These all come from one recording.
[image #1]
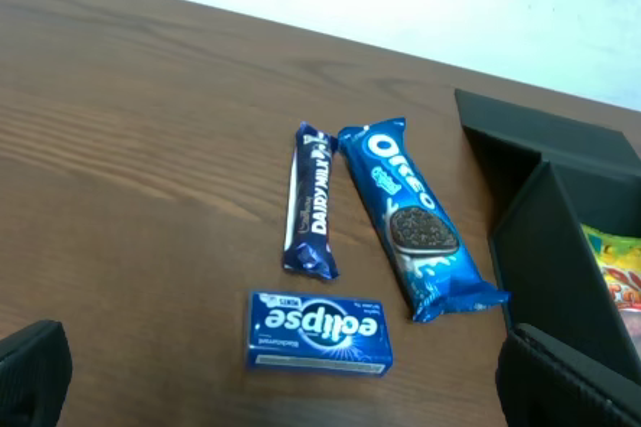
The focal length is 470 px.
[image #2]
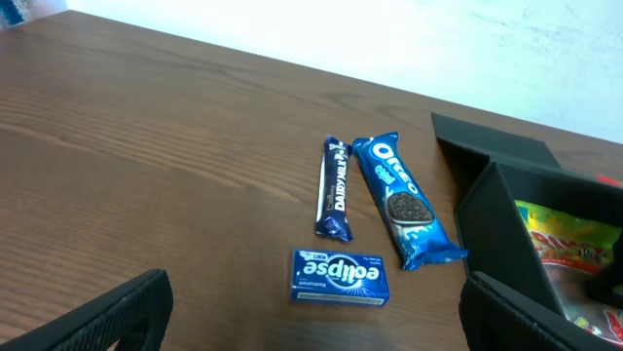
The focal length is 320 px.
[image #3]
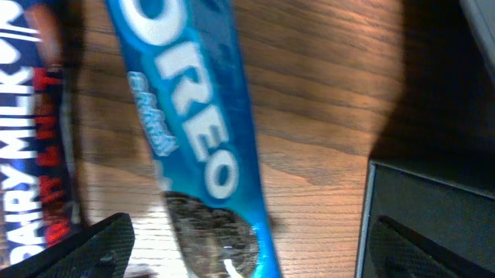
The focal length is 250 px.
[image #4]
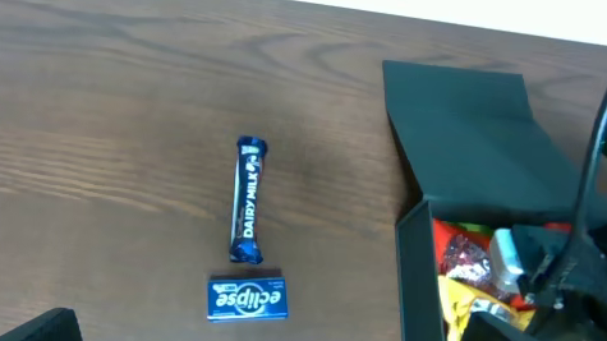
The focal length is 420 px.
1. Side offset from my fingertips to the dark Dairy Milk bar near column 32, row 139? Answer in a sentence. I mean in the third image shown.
To be in line with the dark Dairy Milk bar near column 32, row 139, the fingertips should slide 8 cm to the left.
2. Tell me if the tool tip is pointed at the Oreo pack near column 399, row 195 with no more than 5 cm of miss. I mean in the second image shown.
no
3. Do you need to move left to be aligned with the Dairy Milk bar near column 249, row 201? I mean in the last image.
yes
